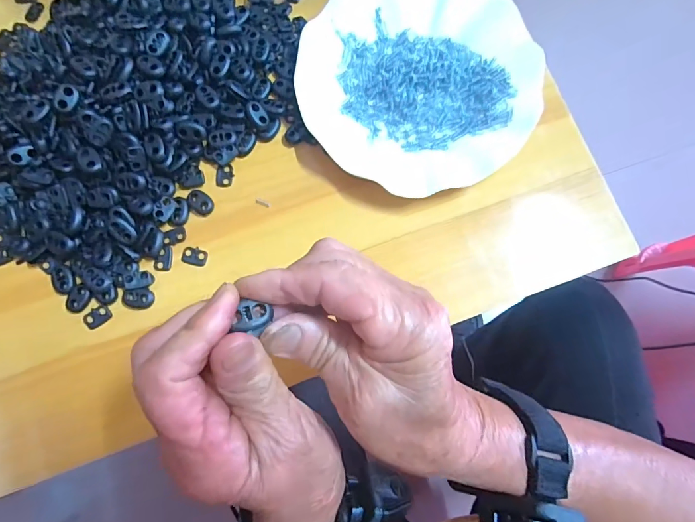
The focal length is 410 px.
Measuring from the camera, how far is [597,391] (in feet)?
1.132

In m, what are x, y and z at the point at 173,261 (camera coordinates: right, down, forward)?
(-0.130, 0.001, 0.310)

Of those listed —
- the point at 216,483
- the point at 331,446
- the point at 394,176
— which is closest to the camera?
the point at 216,483

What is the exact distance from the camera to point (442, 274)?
310mm

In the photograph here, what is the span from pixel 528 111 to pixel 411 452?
10.25 inches

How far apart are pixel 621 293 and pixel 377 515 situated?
73.5 cm

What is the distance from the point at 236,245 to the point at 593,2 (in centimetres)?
120.8

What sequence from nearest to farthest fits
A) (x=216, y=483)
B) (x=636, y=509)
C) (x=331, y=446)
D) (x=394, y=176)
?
(x=216, y=483) < (x=331, y=446) < (x=636, y=509) < (x=394, y=176)

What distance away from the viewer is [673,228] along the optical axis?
3.617 feet

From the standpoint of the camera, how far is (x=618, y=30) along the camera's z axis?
41.69 inches

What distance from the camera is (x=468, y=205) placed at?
314 mm

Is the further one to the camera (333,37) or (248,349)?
(333,37)

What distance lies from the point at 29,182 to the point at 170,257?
104 mm

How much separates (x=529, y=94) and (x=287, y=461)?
302 mm

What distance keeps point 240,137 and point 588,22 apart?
3.824ft

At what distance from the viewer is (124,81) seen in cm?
29.8

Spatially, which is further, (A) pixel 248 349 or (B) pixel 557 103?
(B) pixel 557 103

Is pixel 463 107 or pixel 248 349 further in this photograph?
pixel 463 107

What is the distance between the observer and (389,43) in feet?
1.115

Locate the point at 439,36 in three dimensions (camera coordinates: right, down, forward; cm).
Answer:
(7.6, -18.5, 34.3)

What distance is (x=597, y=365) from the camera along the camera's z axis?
0.350 meters

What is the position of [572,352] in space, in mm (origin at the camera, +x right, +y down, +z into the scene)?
(199, 81, 361)

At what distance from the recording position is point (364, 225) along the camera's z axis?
31.3 centimetres
